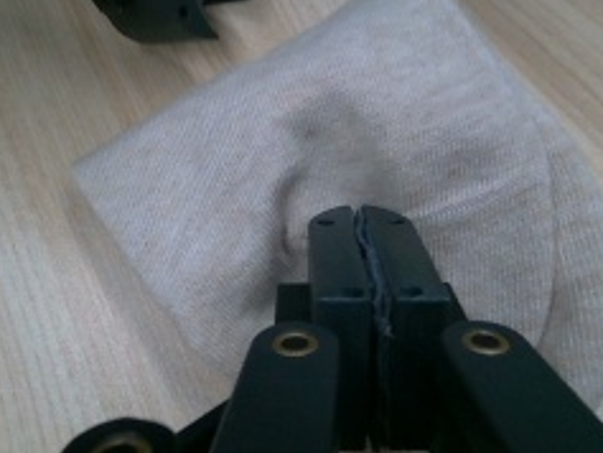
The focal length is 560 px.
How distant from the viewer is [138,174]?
109 mm

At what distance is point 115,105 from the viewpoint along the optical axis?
140mm

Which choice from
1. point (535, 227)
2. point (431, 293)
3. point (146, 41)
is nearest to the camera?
point (431, 293)

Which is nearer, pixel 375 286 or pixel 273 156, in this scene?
pixel 375 286

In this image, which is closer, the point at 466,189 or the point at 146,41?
the point at 466,189

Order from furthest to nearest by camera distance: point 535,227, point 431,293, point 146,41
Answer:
point 146,41 → point 535,227 → point 431,293

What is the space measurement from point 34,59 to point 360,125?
0.336ft

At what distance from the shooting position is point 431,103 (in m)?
0.090

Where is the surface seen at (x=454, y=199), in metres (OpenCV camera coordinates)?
(0.025, -0.004, 0.090)

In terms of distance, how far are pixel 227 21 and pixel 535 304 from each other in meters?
0.108

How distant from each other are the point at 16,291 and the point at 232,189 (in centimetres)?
6.0

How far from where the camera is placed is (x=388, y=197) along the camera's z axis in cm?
9.2

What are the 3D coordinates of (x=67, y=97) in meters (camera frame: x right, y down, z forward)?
(-0.060, -0.033, 0.141)

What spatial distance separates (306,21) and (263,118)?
0.064 metres

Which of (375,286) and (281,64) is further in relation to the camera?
(281,64)

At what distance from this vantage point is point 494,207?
89 millimetres

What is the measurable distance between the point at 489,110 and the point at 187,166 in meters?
0.056

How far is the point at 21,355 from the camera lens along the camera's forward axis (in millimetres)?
115

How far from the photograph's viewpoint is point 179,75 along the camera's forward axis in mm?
143

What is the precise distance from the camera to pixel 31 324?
11.8cm

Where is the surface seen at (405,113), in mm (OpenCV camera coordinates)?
(17, -18, 89)

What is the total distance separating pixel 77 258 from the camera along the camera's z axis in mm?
124

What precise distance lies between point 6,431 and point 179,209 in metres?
0.057
